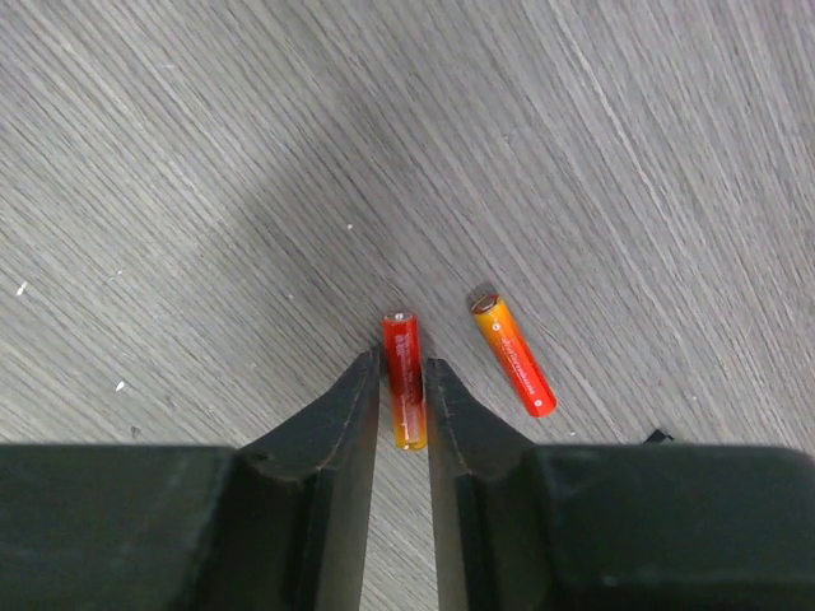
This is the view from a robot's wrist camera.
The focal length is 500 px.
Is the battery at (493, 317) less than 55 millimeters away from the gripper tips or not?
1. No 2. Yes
2.
